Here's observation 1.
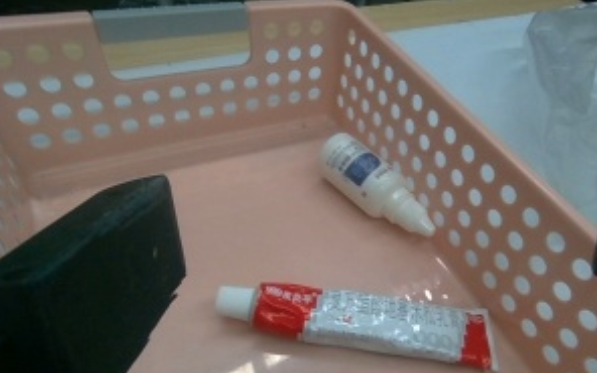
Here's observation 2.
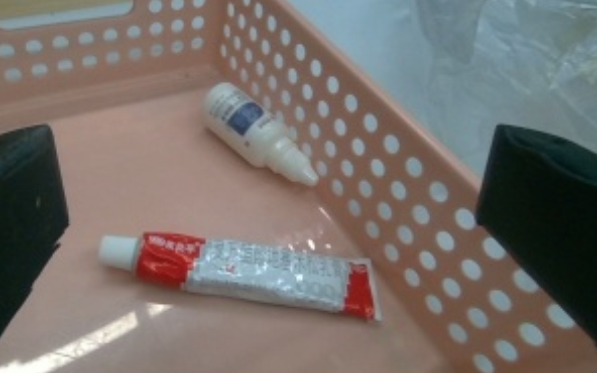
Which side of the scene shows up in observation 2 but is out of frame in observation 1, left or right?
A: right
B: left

A

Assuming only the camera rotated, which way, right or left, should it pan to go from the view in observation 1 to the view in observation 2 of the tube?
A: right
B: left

A

